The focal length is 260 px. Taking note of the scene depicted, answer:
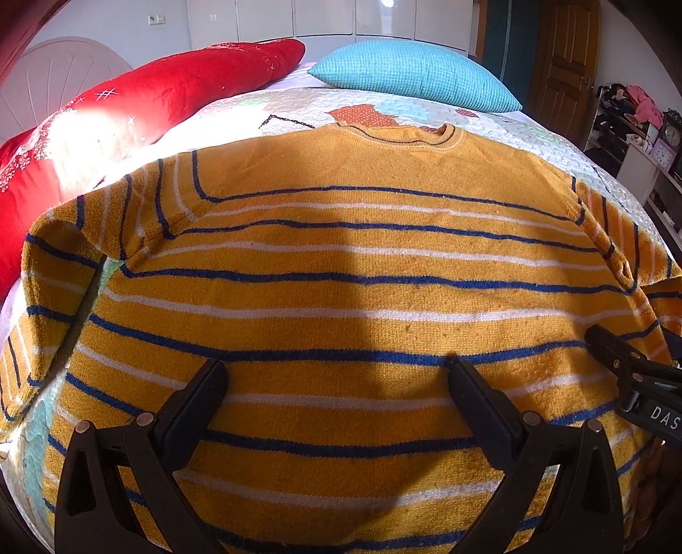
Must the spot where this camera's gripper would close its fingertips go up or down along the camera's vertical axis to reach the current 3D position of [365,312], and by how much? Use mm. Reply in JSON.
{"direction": "up", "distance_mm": 23}

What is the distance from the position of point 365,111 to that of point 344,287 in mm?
326

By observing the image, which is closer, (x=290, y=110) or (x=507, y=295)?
(x=507, y=295)

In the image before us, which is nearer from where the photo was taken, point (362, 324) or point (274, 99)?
point (362, 324)

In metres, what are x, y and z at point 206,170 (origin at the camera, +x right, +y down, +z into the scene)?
(-0.124, -0.109, 0.208)

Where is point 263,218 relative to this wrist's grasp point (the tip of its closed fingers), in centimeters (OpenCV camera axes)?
(-4.7, -7.7, 2.8)

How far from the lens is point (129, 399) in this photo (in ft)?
0.276

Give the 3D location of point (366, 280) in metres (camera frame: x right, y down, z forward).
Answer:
(0.014, -0.002, 0.127)

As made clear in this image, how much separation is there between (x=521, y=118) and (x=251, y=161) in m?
0.718

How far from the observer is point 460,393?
8.5 centimetres

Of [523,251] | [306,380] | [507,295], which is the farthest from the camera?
[523,251]

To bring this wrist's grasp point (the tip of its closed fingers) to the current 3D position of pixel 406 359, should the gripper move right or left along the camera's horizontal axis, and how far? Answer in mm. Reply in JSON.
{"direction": "right", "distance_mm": 28}

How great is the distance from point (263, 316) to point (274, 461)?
0.207ft

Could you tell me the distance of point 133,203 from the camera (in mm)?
141

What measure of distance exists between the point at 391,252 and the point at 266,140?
0.199 meters

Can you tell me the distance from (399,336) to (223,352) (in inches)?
3.00

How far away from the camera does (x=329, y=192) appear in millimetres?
176

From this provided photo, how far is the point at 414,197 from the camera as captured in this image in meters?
0.172

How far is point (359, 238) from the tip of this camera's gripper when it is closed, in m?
0.065

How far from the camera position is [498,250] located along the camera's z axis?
140 millimetres

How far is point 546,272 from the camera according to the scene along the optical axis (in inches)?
5.08

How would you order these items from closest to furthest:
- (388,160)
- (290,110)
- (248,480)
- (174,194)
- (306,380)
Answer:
1. (248,480)
2. (306,380)
3. (174,194)
4. (388,160)
5. (290,110)

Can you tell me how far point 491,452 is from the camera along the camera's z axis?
0.198 ft

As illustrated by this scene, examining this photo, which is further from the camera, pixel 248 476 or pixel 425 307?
pixel 425 307

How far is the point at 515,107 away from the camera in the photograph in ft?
1.146

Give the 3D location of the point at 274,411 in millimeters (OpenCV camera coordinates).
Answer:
(-24, 47, 88)

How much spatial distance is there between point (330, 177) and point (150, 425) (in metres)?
0.191
